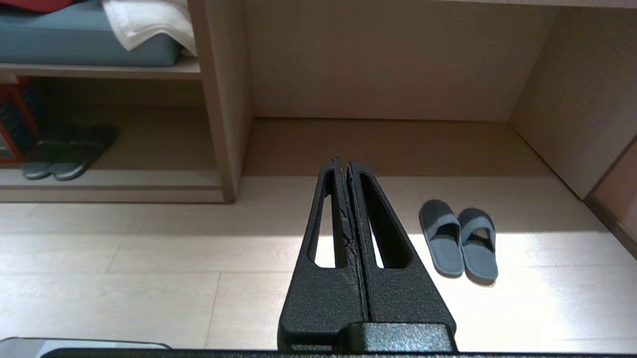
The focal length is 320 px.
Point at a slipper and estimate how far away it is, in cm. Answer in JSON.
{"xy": [439, 222], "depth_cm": 92.6}
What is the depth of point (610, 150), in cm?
99.3
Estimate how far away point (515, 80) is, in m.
1.355
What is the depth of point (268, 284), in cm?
82.0
